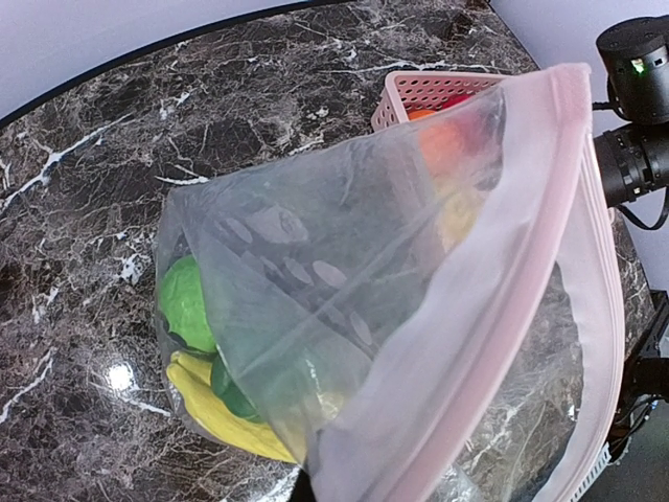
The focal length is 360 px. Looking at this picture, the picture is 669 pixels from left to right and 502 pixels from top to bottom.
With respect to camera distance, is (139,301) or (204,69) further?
(204,69)

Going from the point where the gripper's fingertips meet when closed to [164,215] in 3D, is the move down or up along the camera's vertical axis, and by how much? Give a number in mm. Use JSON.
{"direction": "up", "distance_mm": 89}

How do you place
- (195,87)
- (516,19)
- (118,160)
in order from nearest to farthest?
(118,160)
(195,87)
(516,19)

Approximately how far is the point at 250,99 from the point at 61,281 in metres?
0.278

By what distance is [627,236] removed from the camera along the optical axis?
0.487m

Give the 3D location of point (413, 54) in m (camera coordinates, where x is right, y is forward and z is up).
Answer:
(0.123, 0.441, 0.276)

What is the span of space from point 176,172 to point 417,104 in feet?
0.909

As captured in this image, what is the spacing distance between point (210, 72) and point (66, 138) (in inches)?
7.19

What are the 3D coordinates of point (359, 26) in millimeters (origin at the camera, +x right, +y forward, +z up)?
(47, 430, 314)

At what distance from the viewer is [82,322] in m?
0.285

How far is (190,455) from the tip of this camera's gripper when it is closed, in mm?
266

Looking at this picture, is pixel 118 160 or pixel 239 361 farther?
pixel 118 160

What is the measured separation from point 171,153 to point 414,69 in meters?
0.329

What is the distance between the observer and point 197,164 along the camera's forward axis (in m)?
0.342

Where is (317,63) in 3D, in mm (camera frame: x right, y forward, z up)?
(-10, 400, 232)

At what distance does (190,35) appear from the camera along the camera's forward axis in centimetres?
37.3

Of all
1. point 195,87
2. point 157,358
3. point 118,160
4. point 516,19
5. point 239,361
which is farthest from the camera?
point 516,19

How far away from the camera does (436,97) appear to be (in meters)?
0.379

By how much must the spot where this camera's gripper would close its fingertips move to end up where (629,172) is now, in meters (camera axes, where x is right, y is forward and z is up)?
(0.225, 0.103, 0.114)

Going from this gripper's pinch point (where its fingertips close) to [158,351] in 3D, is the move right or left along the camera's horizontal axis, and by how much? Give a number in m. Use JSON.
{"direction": "left", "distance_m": 0.157}

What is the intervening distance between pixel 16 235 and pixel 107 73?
0.214 m

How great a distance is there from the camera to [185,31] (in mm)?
385

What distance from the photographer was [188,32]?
0.376 m

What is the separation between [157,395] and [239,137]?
270 mm

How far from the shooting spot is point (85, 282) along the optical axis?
293mm

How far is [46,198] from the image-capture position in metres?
0.296

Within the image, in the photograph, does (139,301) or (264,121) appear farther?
(264,121)
